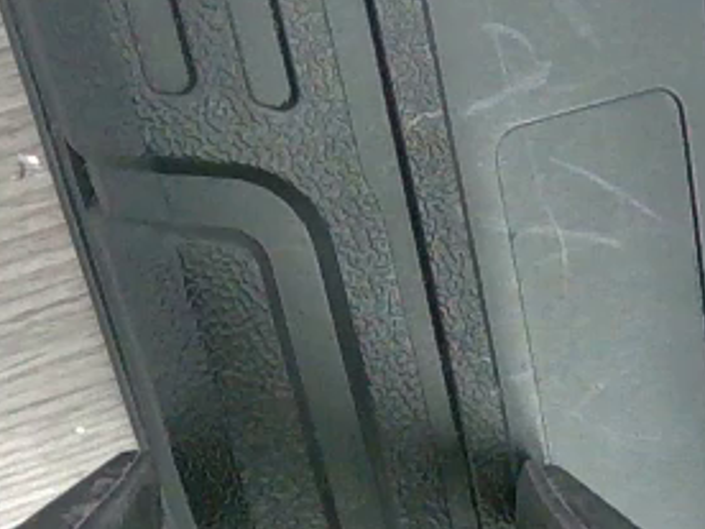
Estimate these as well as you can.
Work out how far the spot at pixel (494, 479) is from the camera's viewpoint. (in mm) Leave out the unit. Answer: 145
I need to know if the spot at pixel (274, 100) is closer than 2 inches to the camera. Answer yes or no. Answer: No.
